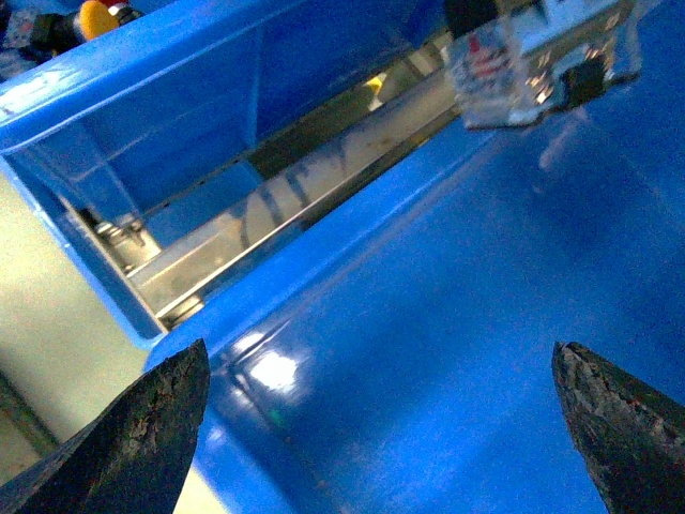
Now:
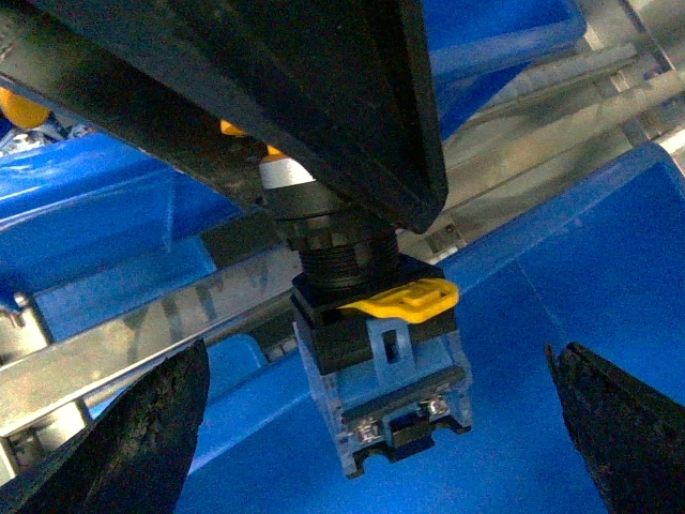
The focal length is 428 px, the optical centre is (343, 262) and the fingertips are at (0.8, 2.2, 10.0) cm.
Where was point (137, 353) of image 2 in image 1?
[248, 240]
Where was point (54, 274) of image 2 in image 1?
[162, 183]
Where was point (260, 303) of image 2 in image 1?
[345, 181]
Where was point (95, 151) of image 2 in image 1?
[197, 8]
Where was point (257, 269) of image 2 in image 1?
[334, 153]
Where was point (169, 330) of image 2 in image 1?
[270, 215]
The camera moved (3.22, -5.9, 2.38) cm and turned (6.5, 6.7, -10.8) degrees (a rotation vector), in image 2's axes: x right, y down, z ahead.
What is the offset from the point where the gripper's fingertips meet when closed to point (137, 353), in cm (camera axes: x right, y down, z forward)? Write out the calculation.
Match in image 1: (248, 240)
Lens distortion: small
Corrected for the turn = (248, 240) rotated by (-6.5, -6.7, 10.8) degrees = (196, 266)
Shift in y = 266 − 353 = -87 px
Pixels from centre = 266 − 262 = 4 px
Depth = (focal length × move down − pixels from centre × move ahead) / shift = (428 × (-5.9) − 4 × 2.38) / (-87) = (-2525.2 − 9.52) / (-87) = -2534.72 / (-87) = 29.1 cm
Right of the camera ≈ -14.2 cm
Down from the camera ≈ 6.3 cm
From the fingertips = (right, down, depth) − fingertips = (-14.2, 6.3, 29.1) − (0.8, 2.2, 10.0) = (-15.0, 4.1, 19.1) cm
Between the fingers? no
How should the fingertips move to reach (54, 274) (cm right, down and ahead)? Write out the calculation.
Match in image 1: (162, 183)
Lens distortion: small
Corrected for the turn = (162, 183) rotated by (-6.5, -6.7, 10.8) degrees = (119, 191)
Shift in y = 191 − 274 = -83 px
Pixels from centre = 191 − 262 = -71 px
Depth = (focal length × move down − pixels from centre × move ahead) / shift = (428 × (-5.9) − (-71) × 2.38) / (-83) = (-2525.2 − (-168.98)) / (-83) = -2356.22 / (-83) = 28.4 cm
Right of the camera ≈ -19.4 cm
Down from the camera ≈ 0.8 cm
From the fingertips = (right, down, depth) − fingertips = (-19.4, 0.8, 28.4) − (0.8, 2.2, 10.0) = (-20.2, -1.4, 18.4) cm
Between the fingers? no
